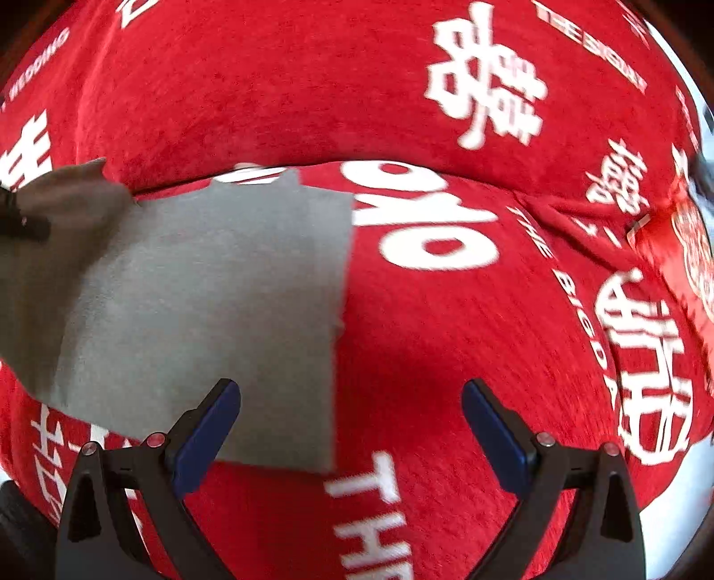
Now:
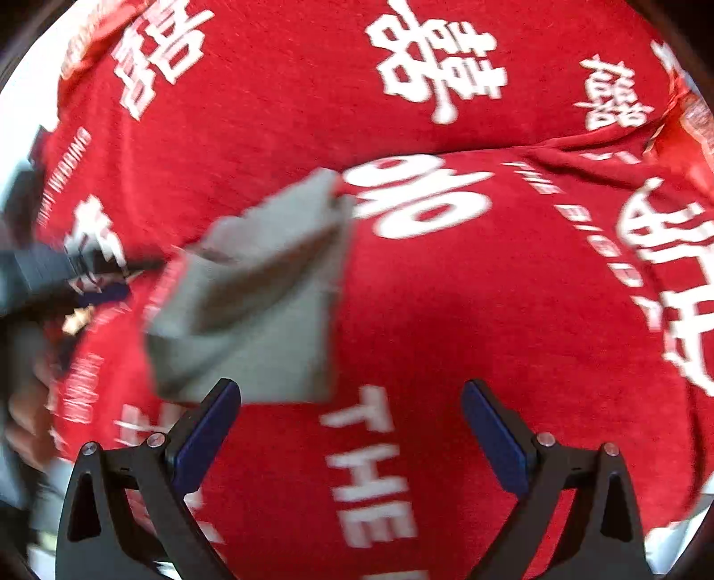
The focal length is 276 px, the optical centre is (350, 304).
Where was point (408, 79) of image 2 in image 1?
[455, 92]
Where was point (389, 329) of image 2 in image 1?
[404, 387]
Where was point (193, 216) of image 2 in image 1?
[142, 161]
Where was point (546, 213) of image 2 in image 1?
[546, 277]
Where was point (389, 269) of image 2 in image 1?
[401, 308]
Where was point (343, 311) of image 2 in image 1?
[347, 352]
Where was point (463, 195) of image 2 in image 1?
[471, 233]
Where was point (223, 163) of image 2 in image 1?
[205, 107]
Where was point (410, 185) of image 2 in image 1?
[413, 202]
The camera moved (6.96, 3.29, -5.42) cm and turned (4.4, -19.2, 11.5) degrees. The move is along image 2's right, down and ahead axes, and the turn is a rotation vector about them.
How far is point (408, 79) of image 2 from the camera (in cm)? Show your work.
Match in image 1: (455, 92)
Lens distortion: too large to triangulate
Estimated depth: about 26.0 cm
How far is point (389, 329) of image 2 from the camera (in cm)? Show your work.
Match in image 1: (404, 387)
Lens distortion: small
With the camera's turn undone = (404, 387) rotated by (-4.4, 19.2, -11.5) degrees = (536, 400)
Disparity in x = 536 - 389 = 147 px
Pixels from centre = 536 - 350 = 186 px
Depth = (focal length * move right - pixels from centre * move ahead) / disparity = (276 * 6.96 - 186 * (-5.42)) / 147 = (1920.96 - (-1008.12)) / 147 = 2929.08 / 147 = 19.9 cm
